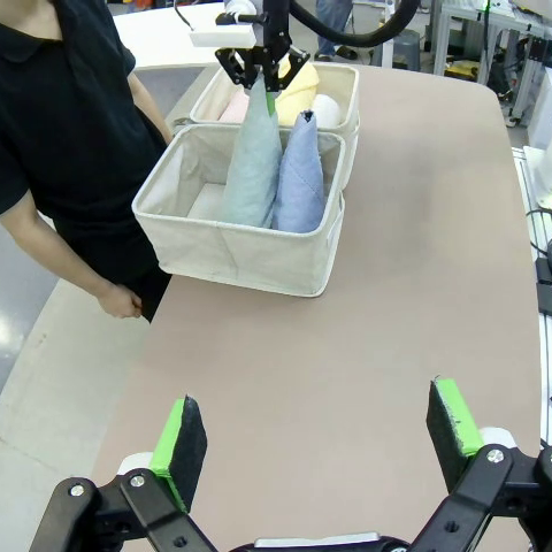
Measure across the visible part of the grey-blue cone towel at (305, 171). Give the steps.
Physical size ≈ 6.4 cm
Endpoints: (280, 168), (323, 174)
Size in pixels = √((323 - 280)² + (174 - 168)²) = 43 px
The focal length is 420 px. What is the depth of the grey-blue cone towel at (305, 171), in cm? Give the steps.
Distance from the camera = focal length × physical size / size in pixels = 420 × 6.4 / 43 = 62.5 cm
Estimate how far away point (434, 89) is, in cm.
92.3
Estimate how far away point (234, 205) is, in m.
0.614
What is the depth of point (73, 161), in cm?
64.6
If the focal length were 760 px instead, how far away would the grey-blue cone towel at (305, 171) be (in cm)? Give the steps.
Distance from the camera = focal length × physical size / size in pixels = 760 × 6.4 / 43 = 113.1 cm
